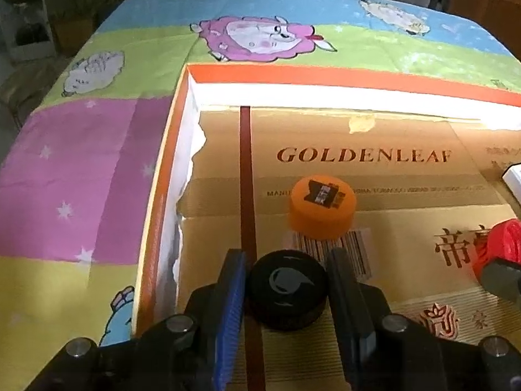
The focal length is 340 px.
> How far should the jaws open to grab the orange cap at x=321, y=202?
29 mm
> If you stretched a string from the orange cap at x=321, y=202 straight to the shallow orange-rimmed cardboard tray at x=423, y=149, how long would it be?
97 mm
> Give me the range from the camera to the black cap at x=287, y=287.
117 mm
